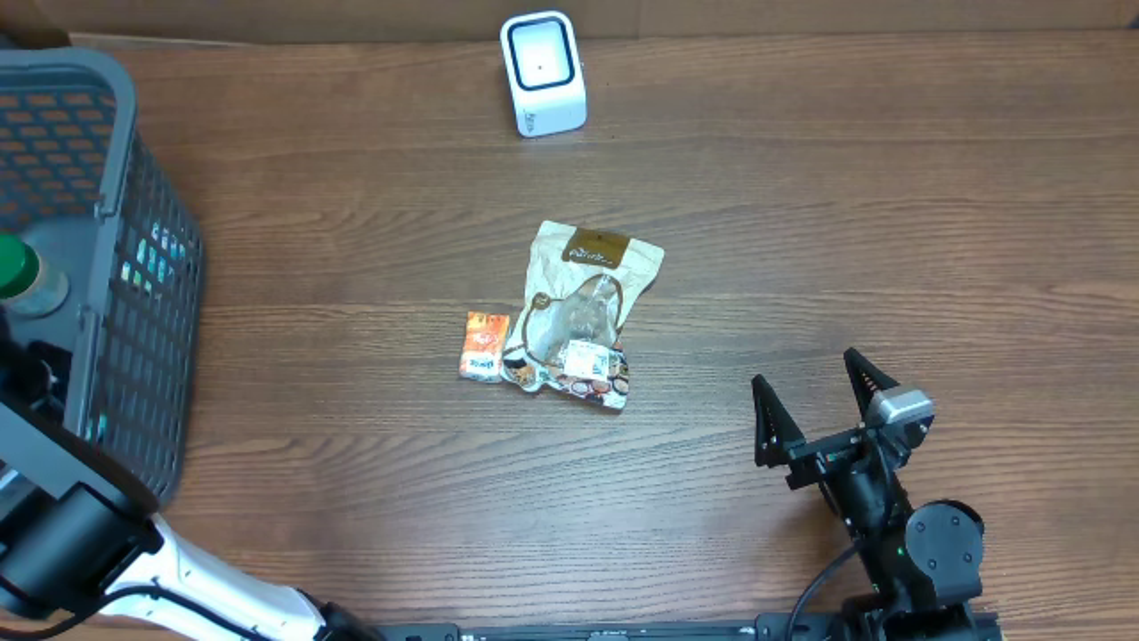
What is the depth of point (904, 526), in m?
0.595
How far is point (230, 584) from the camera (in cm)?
59.9
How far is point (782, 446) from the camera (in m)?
0.676
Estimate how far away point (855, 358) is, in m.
0.750
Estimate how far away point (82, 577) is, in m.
0.497
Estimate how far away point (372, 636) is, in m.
0.726
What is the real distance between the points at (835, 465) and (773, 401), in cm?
7.4
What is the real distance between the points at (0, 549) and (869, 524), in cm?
61.1
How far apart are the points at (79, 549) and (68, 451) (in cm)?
6.0
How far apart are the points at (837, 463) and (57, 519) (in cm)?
56.1
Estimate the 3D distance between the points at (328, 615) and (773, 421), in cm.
41.7
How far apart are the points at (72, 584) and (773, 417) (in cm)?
52.6
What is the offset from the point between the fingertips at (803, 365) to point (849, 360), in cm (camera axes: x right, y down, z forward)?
4.7, -0.4, 1.2
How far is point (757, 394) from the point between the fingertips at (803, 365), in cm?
5.3
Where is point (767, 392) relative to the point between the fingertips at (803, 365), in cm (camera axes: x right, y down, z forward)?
-4.1, 2.2, -3.2
